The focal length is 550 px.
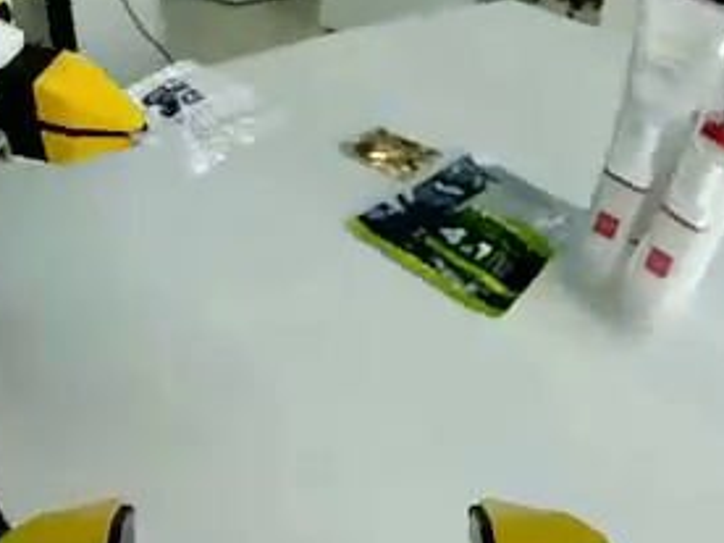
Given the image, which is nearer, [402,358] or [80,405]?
[80,405]

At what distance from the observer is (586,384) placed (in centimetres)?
27.9

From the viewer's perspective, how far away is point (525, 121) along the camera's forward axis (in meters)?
0.529

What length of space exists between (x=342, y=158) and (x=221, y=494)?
0.933 feet

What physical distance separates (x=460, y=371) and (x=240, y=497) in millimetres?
127

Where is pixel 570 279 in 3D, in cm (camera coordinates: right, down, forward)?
(13.6, 0.5, 34.3)

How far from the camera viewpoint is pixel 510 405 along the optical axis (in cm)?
26.5

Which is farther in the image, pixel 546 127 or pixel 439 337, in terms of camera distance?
pixel 546 127

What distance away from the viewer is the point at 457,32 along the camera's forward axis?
0.765 m

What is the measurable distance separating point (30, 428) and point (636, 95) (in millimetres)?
360

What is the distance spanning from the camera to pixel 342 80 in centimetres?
55.6

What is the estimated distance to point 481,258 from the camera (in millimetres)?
343

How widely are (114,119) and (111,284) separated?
121 millimetres

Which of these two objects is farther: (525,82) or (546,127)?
(525,82)

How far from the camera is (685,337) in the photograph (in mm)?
316

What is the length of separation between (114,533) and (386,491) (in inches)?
6.09

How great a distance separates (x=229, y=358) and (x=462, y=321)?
12.8cm

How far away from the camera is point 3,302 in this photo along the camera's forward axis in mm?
270

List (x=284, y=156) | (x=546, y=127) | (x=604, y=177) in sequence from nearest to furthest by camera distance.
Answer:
(x=604, y=177)
(x=284, y=156)
(x=546, y=127)

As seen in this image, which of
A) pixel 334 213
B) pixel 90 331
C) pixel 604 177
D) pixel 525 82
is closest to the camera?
pixel 90 331

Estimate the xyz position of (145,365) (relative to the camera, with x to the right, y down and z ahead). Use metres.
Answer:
(-0.105, 0.047, 0.255)

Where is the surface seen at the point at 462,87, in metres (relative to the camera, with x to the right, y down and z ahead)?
(0.114, -0.200, 0.582)

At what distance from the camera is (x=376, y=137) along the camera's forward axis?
0.461 meters
